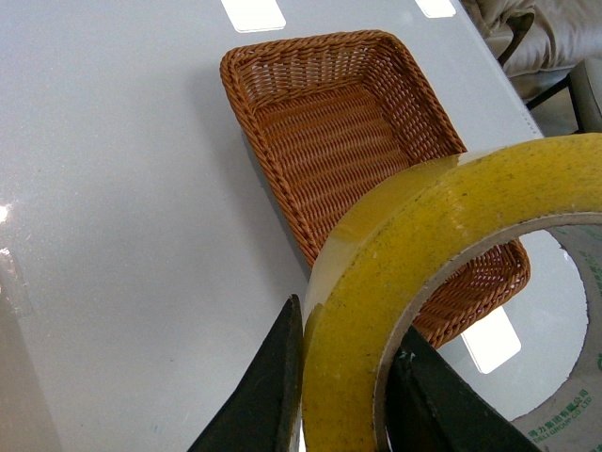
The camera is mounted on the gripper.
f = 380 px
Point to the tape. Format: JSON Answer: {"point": [395, 273]}
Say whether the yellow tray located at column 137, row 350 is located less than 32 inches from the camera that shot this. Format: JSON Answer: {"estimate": null}
